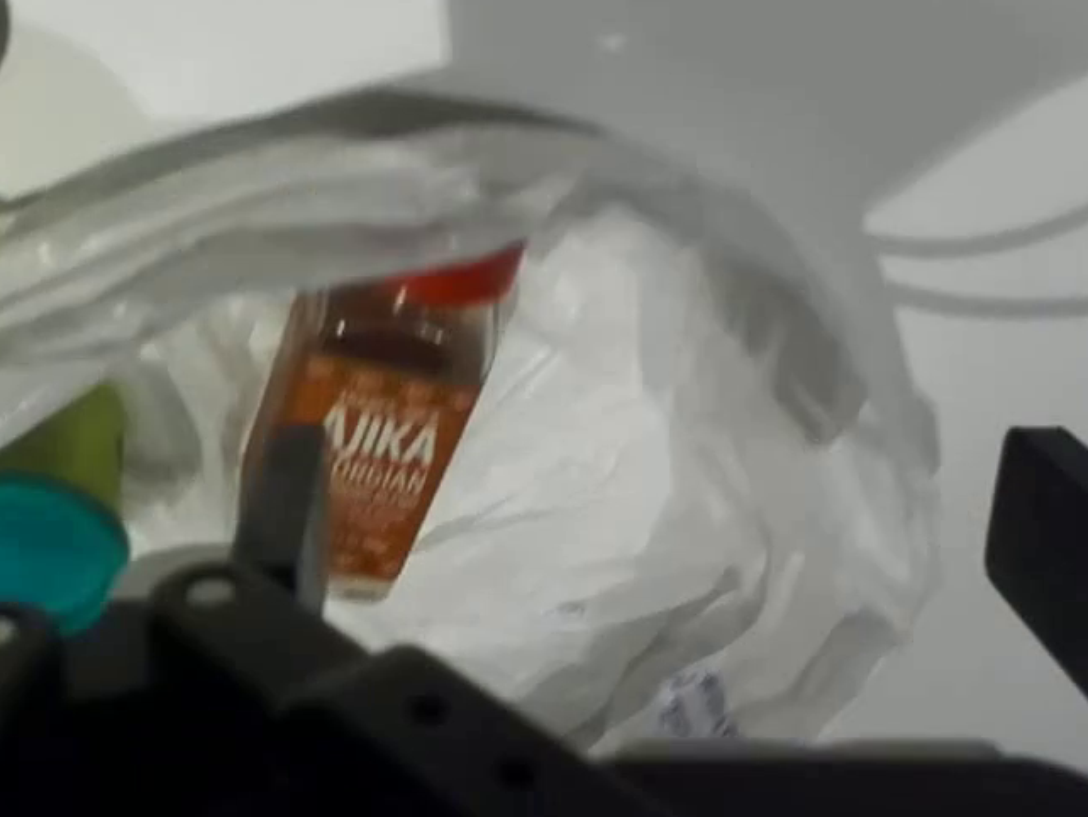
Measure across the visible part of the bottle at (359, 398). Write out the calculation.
Actual size ≈ 4.6 cm
Opposite edges: (273, 370), (460, 432)
Size in the image = √((460 - 273)² + (432 - 370)²) = 197 px
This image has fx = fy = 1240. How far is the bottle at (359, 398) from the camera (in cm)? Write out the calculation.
Distance = focal length · actual size / size in the image = 1240 · 4.6 / 197 = 29.0 cm
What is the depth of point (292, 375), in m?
0.28
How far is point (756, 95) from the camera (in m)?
0.30
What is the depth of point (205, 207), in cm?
27.0
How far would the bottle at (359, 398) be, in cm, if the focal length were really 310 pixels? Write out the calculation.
Distance = focal length · actual size / size in the image = 310 · 4.6 / 197 = 7.2 cm
